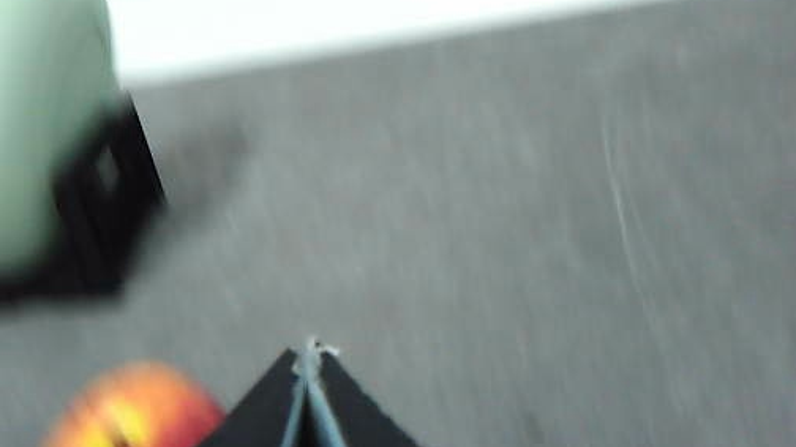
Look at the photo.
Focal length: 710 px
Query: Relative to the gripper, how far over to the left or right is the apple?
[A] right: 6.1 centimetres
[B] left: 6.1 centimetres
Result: [B] left: 6.1 centimetres
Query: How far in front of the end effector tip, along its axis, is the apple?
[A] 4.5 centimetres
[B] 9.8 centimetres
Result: [B] 9.8 centimetres
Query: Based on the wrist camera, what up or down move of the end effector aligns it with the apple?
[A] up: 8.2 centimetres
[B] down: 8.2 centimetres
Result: [B] down: 8.2 centimetres
